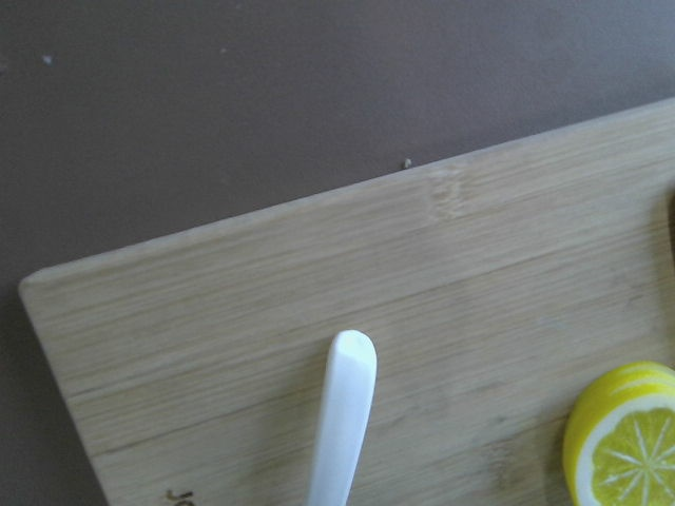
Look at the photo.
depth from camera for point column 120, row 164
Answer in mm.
164mm

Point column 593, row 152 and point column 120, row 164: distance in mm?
164mm

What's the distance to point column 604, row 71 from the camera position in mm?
184mm

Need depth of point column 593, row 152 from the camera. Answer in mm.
173mm

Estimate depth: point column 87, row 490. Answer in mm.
181mm

